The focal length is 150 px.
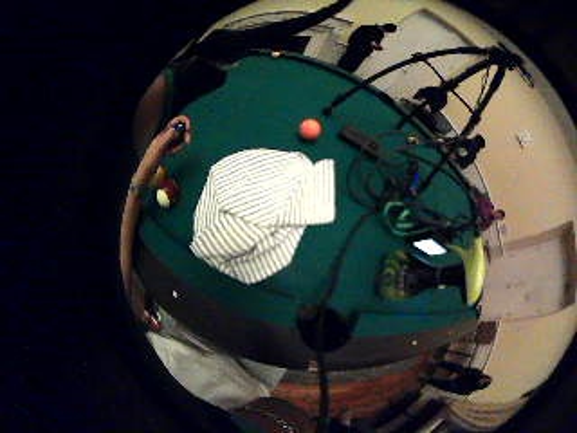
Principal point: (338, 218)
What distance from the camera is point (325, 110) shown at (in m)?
0.433

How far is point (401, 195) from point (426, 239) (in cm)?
14.7

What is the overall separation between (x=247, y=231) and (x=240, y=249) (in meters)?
0.034

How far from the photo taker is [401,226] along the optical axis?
422 mm

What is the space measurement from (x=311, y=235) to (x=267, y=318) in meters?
0.183

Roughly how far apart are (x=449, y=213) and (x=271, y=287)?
2.528 ft

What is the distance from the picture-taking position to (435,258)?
1.490ft

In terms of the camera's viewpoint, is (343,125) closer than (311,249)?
No

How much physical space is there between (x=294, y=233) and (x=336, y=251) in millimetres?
97

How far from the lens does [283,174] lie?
0.299m

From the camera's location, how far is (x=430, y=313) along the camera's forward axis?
0.370 meters

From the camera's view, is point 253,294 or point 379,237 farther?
point 379,237

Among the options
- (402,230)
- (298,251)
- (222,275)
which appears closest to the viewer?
(222,275)

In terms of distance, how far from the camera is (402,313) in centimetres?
33.2

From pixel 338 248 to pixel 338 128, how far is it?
0.393m

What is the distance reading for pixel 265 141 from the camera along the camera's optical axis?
32.3 cm

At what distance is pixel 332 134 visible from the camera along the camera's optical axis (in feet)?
1.397

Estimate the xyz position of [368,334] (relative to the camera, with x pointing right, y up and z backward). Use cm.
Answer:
(6.4, -24.8, -24.6)

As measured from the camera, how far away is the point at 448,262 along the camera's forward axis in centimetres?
48.5

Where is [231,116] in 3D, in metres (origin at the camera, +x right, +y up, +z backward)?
(-0.327, 0.312, -0.298)

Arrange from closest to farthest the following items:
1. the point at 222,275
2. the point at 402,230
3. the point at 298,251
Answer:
the point at 222,275 → the point at 298,251 → the point at 402,230

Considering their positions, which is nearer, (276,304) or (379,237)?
(276,304)

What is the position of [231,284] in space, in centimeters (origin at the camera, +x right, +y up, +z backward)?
(-18.0, -11.1, -18.9)
